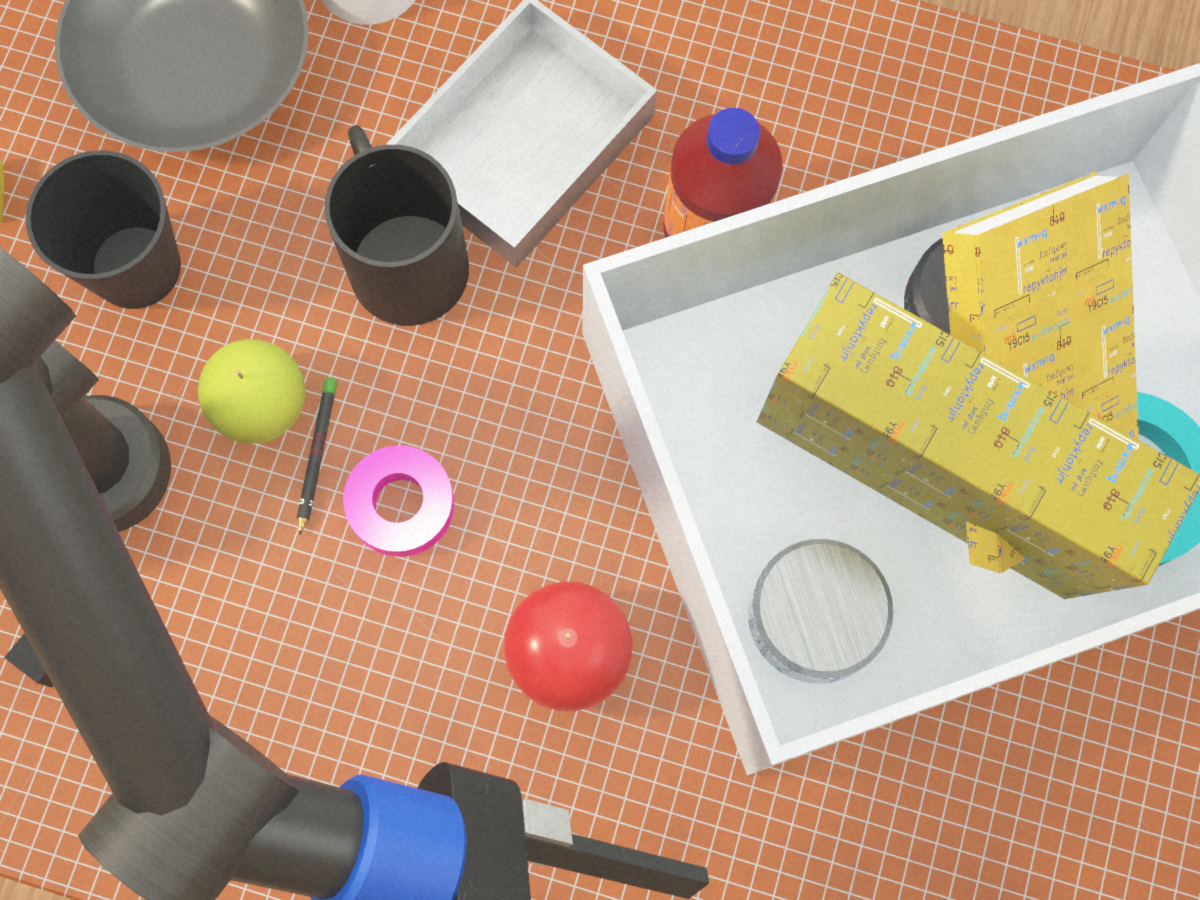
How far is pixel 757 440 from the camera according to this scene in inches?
37.95

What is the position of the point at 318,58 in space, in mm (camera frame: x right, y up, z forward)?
(-193, 269, 1033)

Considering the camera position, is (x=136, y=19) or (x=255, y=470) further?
(x=136, y=19)

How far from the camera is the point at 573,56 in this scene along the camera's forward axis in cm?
102.7

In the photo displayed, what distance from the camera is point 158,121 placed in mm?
1011

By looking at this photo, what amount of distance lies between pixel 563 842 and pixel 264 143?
52.7cm

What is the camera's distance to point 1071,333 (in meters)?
0.859

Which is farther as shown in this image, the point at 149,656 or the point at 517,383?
the point at 517,383

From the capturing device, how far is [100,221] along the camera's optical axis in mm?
975

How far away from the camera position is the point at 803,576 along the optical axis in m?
0.906

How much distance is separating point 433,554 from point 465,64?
1.064 ft

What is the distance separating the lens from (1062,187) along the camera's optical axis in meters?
0.863

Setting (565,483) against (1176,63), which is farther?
(1176,63)

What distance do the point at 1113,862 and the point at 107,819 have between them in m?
0.591

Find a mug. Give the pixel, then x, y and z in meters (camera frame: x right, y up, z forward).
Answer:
(398, 225), at (-0.134, 0.149, 0.997)

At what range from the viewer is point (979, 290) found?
2.636 feet

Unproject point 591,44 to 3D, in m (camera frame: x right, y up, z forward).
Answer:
(-0.006, 0.269, 0.998)

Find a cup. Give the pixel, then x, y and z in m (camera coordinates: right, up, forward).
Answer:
[105,228], at (-0.323, 0.145, 0.983)

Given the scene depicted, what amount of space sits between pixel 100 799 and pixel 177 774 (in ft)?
1.077
